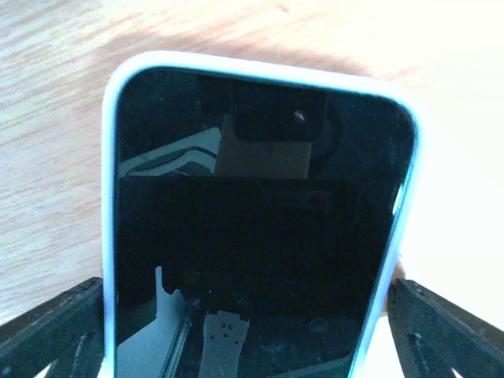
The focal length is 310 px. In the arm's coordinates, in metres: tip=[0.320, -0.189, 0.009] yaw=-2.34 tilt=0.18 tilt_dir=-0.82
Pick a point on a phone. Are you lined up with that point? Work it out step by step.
Phone: at (257, 179)
Spot straight below the gripper: (251, 295)
Error right in the image ≈ 0.001 m
Error up in the image ≈ 0.038 m
Image right, in the arm's axes = (cos(yaw), sin(yaw)) = (cos(-2.34), sin(-2.34)) = (-0.696, -0.718)
Image up, in the arm's axes = (-sin(yaw), cos(yaw)) = (0.718, -0.696)
Move = error right · image right + error up · image up = 0.001 · (-0.696, -0.718) + 0.038 · (0.718, -0.696) = (0.027, -0.027) m
Target = tip + move = (0.320, -0.189) + (0.027, -0.027) = (0.347, -0.216) m
Length of the move = √(0.027² + (-0.027)²) = 0.038 m
Lined up (within 0.02 m)? 0.038 ≥ 0.02, so no
